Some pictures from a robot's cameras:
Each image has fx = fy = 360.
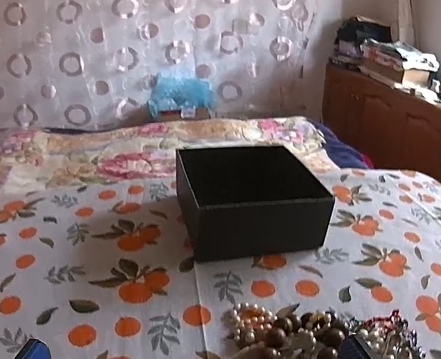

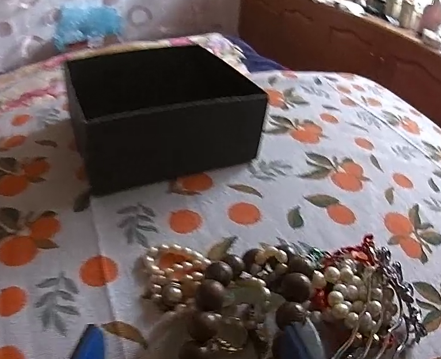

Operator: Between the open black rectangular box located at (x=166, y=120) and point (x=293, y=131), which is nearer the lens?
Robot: Measured from the camera, the closer of point (x=293, y=131) and the open black rectangular box located at (x=166, y=120) is the open black rectangular box located at (x=166, y=120).
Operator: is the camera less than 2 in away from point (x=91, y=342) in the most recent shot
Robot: No
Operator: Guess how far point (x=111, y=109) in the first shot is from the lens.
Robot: Point (x=111, y=109) in the first shot sits 82.4 in from the camera.
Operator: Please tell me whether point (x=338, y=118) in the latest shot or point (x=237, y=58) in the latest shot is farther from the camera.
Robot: Between point (x=338, y=118) in the latest shot and point (x=237, y=58) in the latest shot, the object deeper in the scene is point (x=237, y=58) in the latest shot.
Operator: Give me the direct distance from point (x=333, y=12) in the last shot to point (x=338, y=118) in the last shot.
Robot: distance from point (x=333, y=12) in the last shot to point (x=338, y=118) in the last shot is roughly 57.8 in
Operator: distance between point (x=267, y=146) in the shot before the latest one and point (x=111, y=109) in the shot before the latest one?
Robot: The direct distance between point (x=267, y=146) in the shot before the latest one and point (x=111, y=109) in the shot before the latest one works out to 73.6 in.
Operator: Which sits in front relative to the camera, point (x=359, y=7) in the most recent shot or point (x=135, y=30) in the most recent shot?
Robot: From the camera's viewpoint, the closer of point (x=359, y=7) in the most recent shot and point (x=135, y=30) in the most recent shot is point (x=359, y=7) in the most recent shot.
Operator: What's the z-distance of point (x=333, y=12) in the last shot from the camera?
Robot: The photo places point (x=333, y=12) in the last shot at a depth of 60.7 in.
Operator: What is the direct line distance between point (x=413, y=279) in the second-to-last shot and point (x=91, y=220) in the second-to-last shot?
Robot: The direct distance between point (x=413, y=279) in the second-to-last shot and point (x=91, y=220) in the second-to-last shot works out to 13.3 in.
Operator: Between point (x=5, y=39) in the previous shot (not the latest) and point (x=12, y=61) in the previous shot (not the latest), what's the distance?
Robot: The distance of point (x=5, y=39) in the previous shot (not the latest) from point (x=12, y=61) in the previous shot (not the latest) is about 5.8 in.
